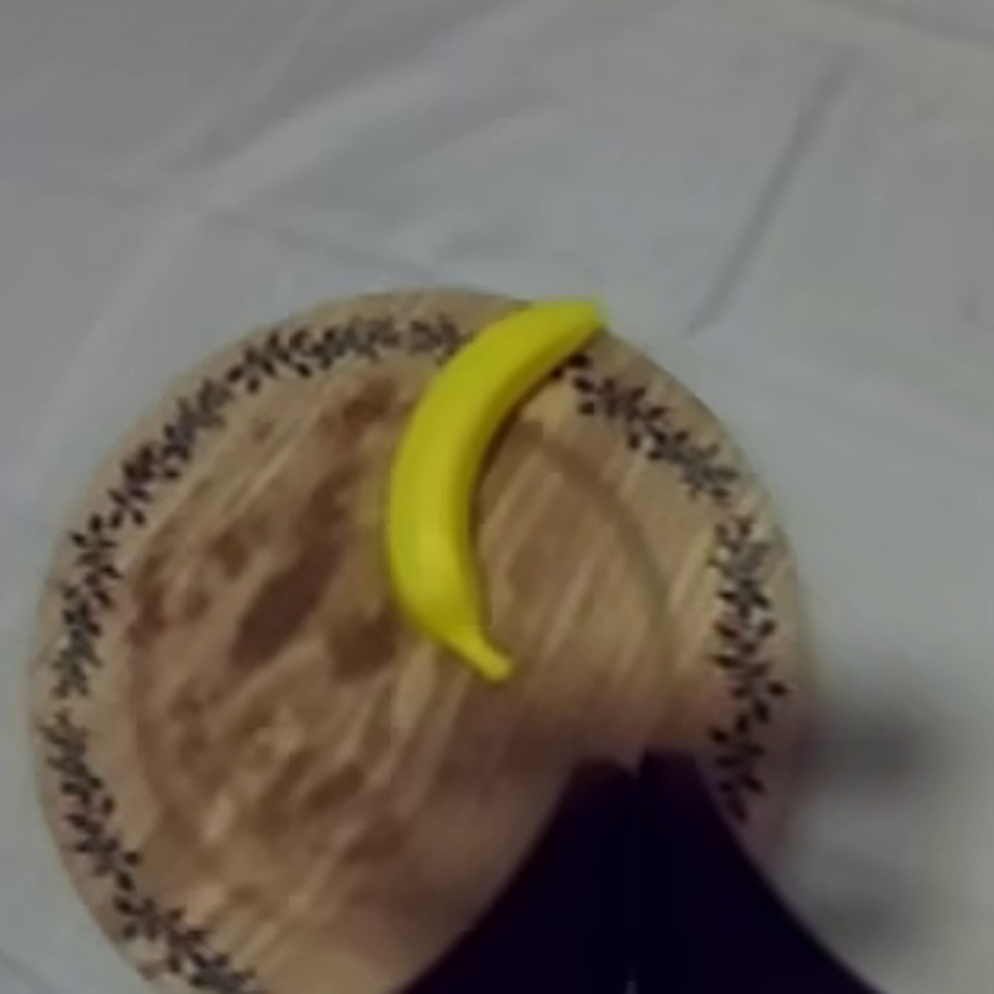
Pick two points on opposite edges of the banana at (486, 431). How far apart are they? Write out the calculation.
Physical size ≈ 12.5 cm
Endpoints: (433, 635), (518, 313)
Apparent size = sqrt((518 - 433)^2 + (635 - 313)^2) = 333 px
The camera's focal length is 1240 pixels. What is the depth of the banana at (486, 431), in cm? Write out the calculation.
Depth = focal length * physical size / apparent size = 1240 * 12.5 / 333 = 46.5 cm
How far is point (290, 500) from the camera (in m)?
0.482
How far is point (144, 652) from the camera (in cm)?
46.1
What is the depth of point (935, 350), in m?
0.497
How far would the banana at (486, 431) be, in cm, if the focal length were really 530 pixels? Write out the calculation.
Depth = focal length * physical size / apparent size = 530 * 12.5 / 333 = 19.9 cm
